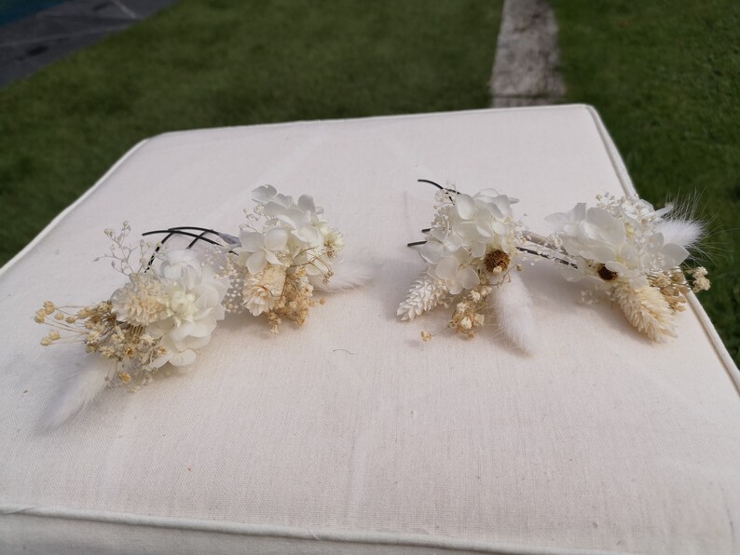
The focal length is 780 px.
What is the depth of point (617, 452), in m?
0.301
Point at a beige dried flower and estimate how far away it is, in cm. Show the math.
Location: (645, 310)
Edges: (617, 284), (675, 336)
Size in the image = √((675 − 617)² + (336 − 284)²) = 78 px
True size ≈ 3.4 cm
Distance = focal length × true size ÷ size in the image = 780 × 3.4 ÷ 78 = 34.0 cm
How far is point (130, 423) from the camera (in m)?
0.328
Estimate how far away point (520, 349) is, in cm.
33.8
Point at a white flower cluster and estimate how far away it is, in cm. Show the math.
Location: (630, 257)
Edges: (570, 210), (684, 300)
Size in the image = √((684 − 570)² + (300 − 210)²) = 145 px
True size ≈ 6.4 cm
Distance = focal length × true size ÷ size in the image = 780 × 6.4 ÷ 145 = 34.4 cm
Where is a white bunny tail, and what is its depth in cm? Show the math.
Location: (514, 312)
Edges: (509, 273), (527, 351)
Size in the image = √((527 − 509)² + (351 − 273)²) = 80 px
True size ≈ 3.5 cm
Distance = focal length × true size ÷ size in the image = 780 × 3.5 ÷ 80 = 34.1 cm
